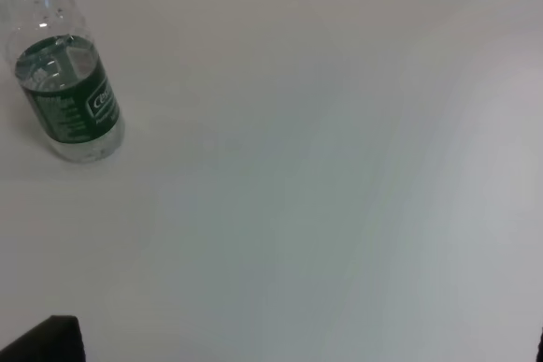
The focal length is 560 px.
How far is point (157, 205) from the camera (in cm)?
42.0
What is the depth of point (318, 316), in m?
0.368
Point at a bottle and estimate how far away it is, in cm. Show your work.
Location: (50, 52)
Edge pixels: (22, 89), (99, 58)
Size in pixels = sqrt((99 - 22)^2 + (89 - 58)^2) = 83 px
Real size ≈ 5.5 cm
Depth = focal length * real size / size in pixels = 560 * 5.5 / 83 = 37.1 cm
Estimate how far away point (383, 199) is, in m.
0.426
